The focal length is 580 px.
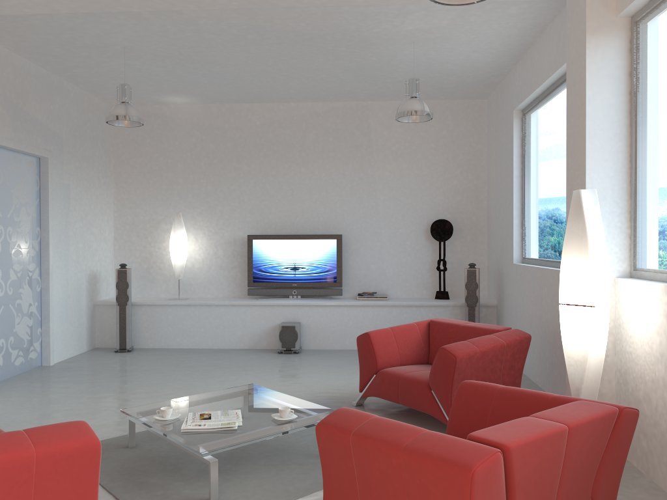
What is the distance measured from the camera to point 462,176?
27.3 ft

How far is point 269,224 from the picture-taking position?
8487 millimetres

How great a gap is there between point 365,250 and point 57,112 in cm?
440

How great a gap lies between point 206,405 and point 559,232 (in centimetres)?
364

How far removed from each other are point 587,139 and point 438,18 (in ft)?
6.63

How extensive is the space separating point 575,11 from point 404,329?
2.86m

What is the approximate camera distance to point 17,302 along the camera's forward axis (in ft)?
21.0

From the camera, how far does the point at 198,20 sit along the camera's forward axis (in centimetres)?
531

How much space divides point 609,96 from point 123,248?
6.92 metres

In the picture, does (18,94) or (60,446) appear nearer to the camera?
(60,446)

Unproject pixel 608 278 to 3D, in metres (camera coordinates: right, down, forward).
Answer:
(1.74, 0.18, 3.66)

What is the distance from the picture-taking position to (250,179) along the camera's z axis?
8.50m

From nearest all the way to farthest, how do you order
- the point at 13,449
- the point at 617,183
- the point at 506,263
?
1. the point at 13,449
2. the point at 617,183
3. the point at 506,263

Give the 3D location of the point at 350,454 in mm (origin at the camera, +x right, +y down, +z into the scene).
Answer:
(73, 867, 2444)

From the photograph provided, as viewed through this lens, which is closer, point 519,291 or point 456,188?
point 519,291

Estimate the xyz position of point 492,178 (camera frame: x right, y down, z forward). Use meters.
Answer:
(2.19, -0.99, 7.97)

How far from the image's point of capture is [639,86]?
393cm

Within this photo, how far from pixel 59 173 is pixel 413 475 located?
6433mm

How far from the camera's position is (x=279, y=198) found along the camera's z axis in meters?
8.48

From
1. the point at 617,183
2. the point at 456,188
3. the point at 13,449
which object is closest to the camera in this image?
the point at 13,449

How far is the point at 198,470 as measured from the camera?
3.66 meters

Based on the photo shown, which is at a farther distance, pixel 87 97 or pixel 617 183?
pixel 87 97

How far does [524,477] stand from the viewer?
6.92ft
